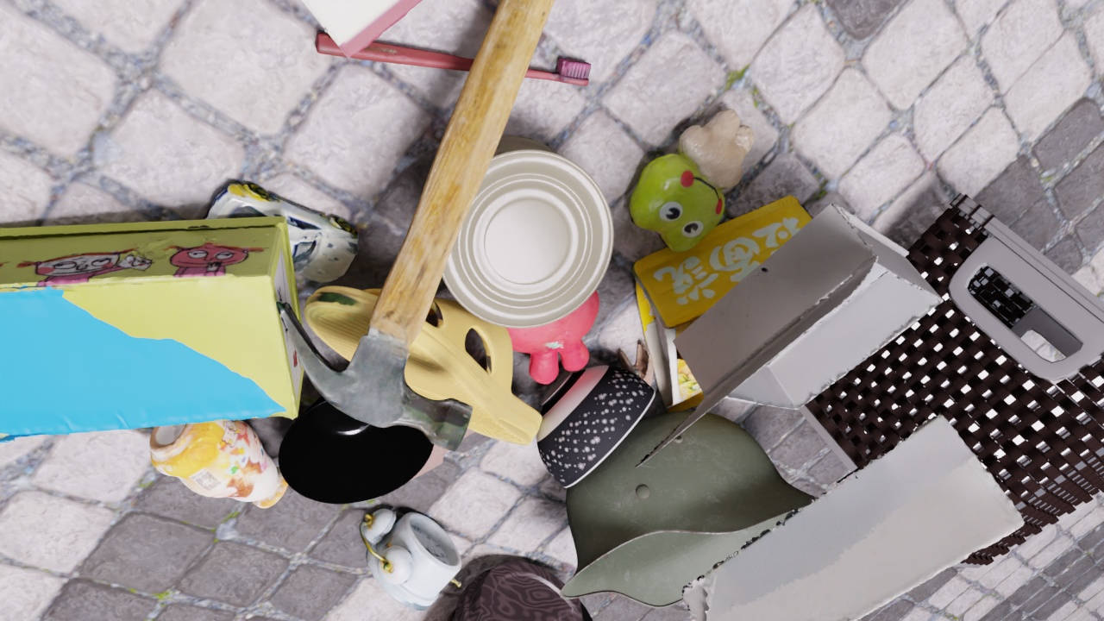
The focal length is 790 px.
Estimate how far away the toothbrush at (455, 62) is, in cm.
52.9
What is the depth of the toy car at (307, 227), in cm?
55.0
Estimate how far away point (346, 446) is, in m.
0.629
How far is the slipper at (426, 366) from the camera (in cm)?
61.5
